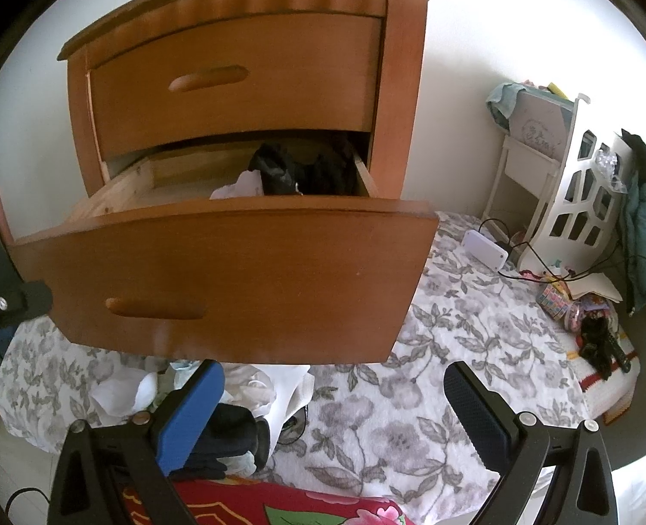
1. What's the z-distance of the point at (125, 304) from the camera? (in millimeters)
Roughly 164 millimeters from the viewpoint.
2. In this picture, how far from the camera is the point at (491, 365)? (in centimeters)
33.5 centimeters.
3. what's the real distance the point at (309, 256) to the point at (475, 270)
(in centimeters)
Looks like 50.7 centimeters.
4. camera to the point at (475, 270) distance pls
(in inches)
Looks like 20.3 inches.
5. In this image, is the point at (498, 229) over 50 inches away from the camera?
no
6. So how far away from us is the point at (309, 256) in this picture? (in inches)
5.7 inches.
